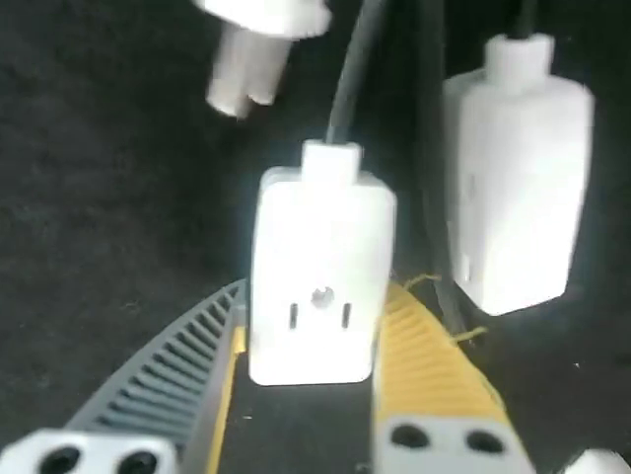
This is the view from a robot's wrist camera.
- Depth of the two-prong plug near (x=251, y=59) from the viewer?
- Its depth is about 3.6 inches.
- Depth of the outlet socket near (x=320, y=277) from the viewer?
- Its depth is about 4.2 inches.
- Depth of point (x=146, y=244) from the viewer?
- Its depth is about 4.6 inches.
- Depth of point (x=437, y=201) from the viewer?
- Its depth is about 4.3 inches.
- Depth of point (x=459, y=223) from the viewer?
- Its depth is about 4.3 inches.
- Depth of point (x=256, y=108) from the viewer?
- Its depth is about 4.1 inches.
